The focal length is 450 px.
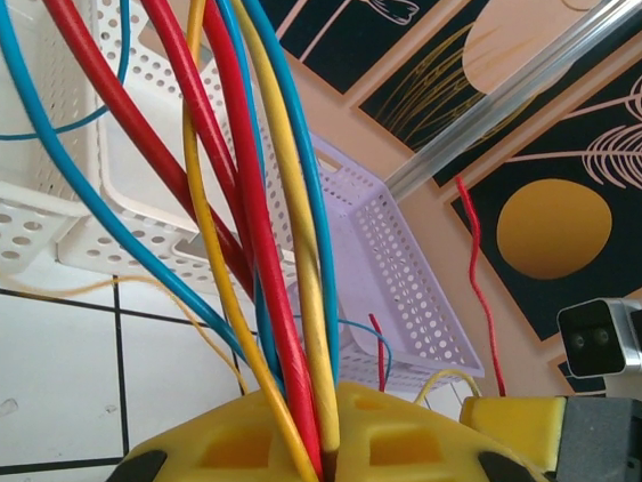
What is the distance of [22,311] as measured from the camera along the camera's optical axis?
26.1cm

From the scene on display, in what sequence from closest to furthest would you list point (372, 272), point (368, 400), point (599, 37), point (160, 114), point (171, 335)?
point (368, 400)
point (171, 335)
point (160, 114)
point (372, 272)
point (599, 37)

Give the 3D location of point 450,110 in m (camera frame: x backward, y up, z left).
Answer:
(-0.870, 0.251, -0.250)

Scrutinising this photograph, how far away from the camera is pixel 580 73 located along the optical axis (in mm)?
805

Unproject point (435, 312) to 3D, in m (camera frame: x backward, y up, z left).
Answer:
(-0.599, -0.094, -0.150)

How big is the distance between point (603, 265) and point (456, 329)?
0.317 metres

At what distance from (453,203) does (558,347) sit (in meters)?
0.323

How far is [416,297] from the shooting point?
0.624 meters

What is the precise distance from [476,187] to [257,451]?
0.877 m

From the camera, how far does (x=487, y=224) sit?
0.848 m

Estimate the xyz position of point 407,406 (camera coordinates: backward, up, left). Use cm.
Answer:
(-7.9, -2.9, -1.5)

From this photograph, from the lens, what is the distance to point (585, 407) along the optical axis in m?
0.202

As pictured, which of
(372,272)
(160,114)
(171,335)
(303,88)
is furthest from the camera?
(303,88)

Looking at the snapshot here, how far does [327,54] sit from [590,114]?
46.7 centimetres

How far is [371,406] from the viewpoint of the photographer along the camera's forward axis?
0.079m

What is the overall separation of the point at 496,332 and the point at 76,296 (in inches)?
27.06

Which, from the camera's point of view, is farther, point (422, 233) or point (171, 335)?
point (422, 233)

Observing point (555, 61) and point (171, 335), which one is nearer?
point (171, 335)

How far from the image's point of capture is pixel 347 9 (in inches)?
24.98

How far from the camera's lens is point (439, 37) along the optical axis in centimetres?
72.6

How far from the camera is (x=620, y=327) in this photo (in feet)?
0.802

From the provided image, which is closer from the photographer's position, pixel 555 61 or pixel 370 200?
pixel 370 200

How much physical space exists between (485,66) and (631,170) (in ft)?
0.969
